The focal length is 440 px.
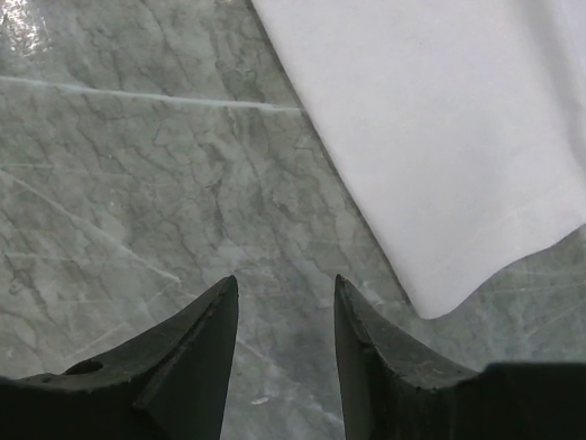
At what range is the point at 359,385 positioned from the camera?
0.272 ft

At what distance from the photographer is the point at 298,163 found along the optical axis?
0.673ft

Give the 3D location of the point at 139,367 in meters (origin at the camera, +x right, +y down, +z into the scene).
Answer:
(-0.026, 0.025, 0.075)

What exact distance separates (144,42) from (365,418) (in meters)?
0.17

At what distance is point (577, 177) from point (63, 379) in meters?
0.25

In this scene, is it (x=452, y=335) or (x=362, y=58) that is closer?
(x=362, y=58)

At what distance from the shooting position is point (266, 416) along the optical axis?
242mm

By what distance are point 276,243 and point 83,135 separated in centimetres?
9.7

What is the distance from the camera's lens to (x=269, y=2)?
178 millimetres

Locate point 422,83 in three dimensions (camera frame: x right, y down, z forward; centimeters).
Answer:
(5.9, -6.2, 20.2)

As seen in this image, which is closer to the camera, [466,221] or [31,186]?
[31,186]

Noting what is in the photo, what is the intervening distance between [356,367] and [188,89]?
0.14 m

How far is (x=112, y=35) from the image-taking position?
0.587 feet

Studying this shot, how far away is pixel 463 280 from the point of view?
0.23 meters

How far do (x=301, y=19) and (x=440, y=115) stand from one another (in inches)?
3.05

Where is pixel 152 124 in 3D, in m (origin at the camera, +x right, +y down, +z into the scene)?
(-0.060, -0.041, 0.191)

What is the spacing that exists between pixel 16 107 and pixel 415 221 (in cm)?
18.5

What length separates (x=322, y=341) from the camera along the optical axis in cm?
23.4

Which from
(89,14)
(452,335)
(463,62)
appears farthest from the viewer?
(452,335)

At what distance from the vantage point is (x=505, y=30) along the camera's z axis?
7.94 inches

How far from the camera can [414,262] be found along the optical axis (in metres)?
0.23

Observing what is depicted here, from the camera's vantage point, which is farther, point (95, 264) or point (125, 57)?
point (95, 264)

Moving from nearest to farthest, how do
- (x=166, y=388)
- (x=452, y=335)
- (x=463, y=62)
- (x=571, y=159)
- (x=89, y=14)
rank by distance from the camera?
(x=166, y=388), (x=89, y=14), (x=463, y=62), (x=571, y=159), (x=452, y=335)
